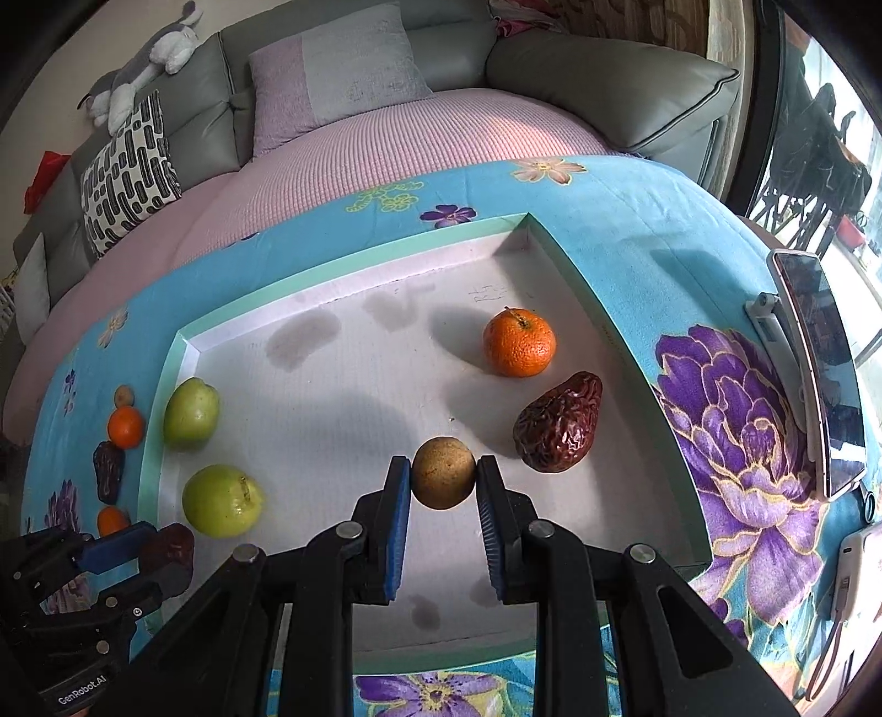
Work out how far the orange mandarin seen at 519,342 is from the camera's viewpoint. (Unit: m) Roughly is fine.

Looks like 0.16 m.

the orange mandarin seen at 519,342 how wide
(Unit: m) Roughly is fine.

Somewhere near 0.04 m.

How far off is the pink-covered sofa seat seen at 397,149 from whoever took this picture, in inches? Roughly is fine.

15 in, roughly.

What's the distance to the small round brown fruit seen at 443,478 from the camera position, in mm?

It's 113 mm away.

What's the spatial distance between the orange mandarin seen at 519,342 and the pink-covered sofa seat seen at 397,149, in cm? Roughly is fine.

roughly 38 cm

